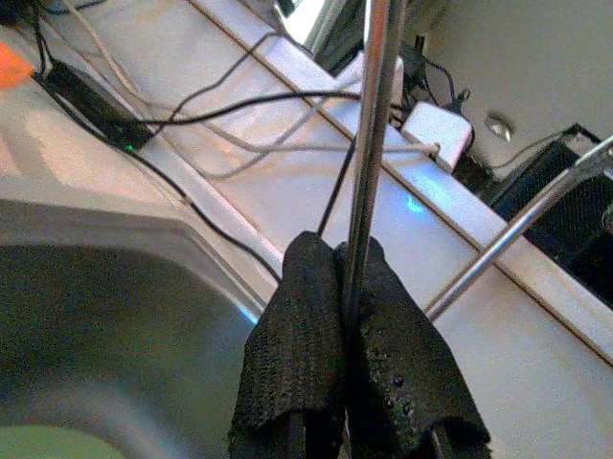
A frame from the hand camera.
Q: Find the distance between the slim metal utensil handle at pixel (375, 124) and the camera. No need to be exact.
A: approximately 0.06 meters
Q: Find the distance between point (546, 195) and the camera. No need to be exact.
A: approximately 0.35 meters
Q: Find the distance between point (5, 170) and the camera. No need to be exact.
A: approximately 0.27 meters
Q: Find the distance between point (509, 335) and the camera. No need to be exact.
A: approximately 0.41 meters
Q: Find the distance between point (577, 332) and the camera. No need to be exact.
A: approximately 0.39 meters
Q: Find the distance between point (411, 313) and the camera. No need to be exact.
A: approximately 0.07 meters
